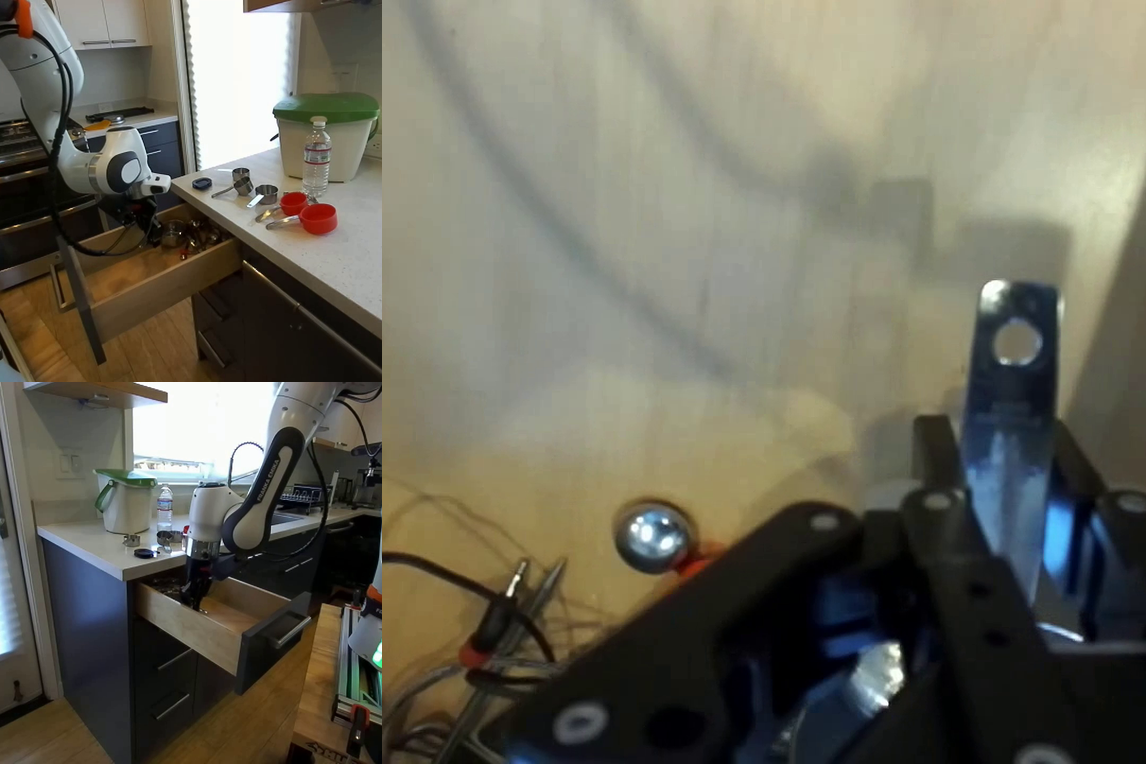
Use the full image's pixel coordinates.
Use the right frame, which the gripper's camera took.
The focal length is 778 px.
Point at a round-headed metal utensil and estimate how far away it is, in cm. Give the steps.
Pixel: (655, 535)
Edges: (630, 505), (676, 566)
Apparent span = √((676 - 630)² + (566 - 505)²) = 76 px
Real span ≈ 2.2 cm
Distance = focal length × real span / apparent span = 778 × 2.2 / 76 = 22.5 cm
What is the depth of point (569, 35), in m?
0.164
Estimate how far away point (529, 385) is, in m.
0.201
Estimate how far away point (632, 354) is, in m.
0.197
